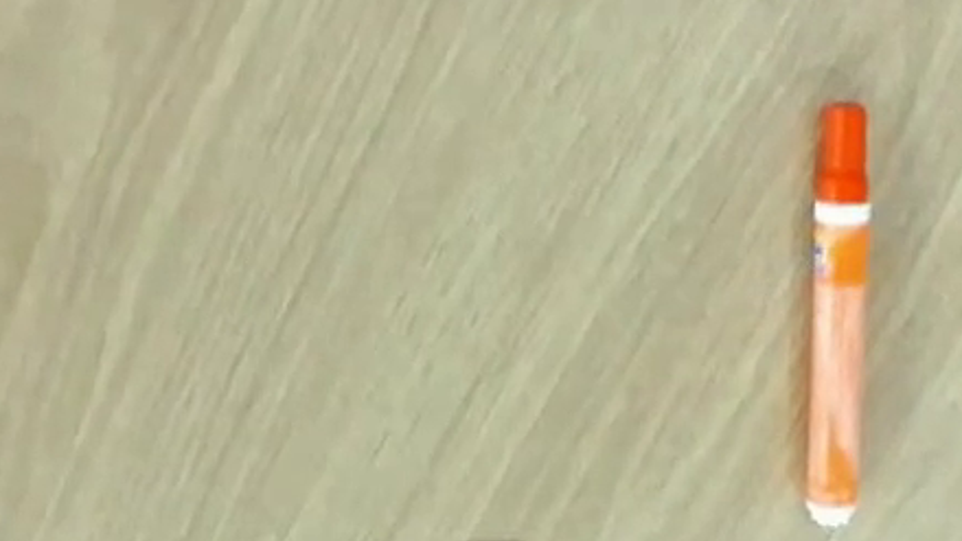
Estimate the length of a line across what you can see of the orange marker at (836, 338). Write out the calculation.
Real size ~ 13.0 cm
Opposite edges: (829, 526), (845, 104)
Size in the image = sqrt((845 - 829)**2 + (526 - 104)**2) = 422 px
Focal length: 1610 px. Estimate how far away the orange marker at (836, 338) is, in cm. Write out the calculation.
Distance from the camera = focal length * real size / size in the image = 1610 * 13.0 / 422 = 49.6 cm
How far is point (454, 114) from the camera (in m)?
0.461
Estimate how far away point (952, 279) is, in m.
0.495
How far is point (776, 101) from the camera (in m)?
0.469
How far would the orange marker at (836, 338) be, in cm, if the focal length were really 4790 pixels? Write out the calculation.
Distance from the camera = focal length * real size / size in the image = 4790 * 13.0 / 422 = 147.6 cm
